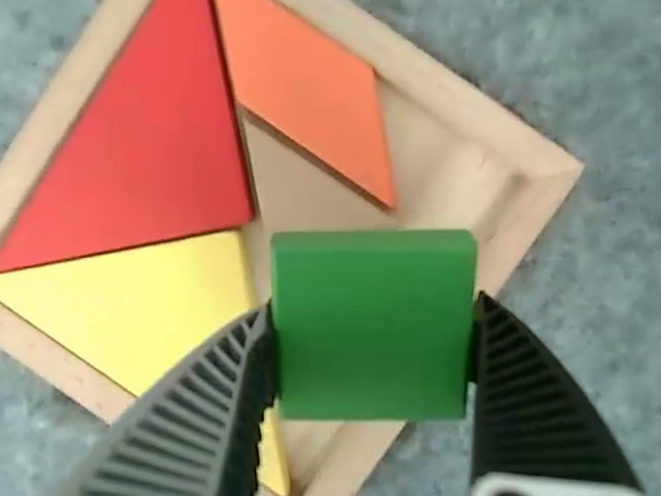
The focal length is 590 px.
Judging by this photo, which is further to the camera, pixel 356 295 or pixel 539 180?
pixel 539 180

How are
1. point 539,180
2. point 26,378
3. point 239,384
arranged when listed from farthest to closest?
point 26,378, point 539,180, point 239,384

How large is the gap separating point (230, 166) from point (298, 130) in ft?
0.06

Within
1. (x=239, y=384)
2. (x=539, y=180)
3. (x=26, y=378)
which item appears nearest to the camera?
(x=239, y=384)

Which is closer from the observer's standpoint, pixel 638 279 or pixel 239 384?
pixel 239 384

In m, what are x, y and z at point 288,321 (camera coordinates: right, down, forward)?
(-0.008, 0.014, 0.115)

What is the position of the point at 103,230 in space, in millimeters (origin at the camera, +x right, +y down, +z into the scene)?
(-58, -4, 153)

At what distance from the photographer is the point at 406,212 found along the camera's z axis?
0.502ft

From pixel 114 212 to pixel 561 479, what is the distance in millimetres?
119

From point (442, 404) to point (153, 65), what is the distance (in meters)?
0.11

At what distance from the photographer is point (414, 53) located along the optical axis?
0.472 feet

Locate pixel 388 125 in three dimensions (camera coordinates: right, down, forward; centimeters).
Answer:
(1.5, -3.1, 15.2)

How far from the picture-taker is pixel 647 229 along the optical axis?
0.495 feet

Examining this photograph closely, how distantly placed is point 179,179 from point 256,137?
0.073 ft

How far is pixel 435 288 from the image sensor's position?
0.11 meters

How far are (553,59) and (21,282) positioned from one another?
147 mm

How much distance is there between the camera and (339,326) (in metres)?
0.12

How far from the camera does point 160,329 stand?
15.4 centimetres

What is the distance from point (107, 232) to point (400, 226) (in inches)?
2.94

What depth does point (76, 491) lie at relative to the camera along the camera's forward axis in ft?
0.26

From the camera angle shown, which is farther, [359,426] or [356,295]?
[359,426]

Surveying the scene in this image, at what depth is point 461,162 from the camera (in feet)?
0.50

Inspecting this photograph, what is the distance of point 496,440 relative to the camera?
87 millimetres
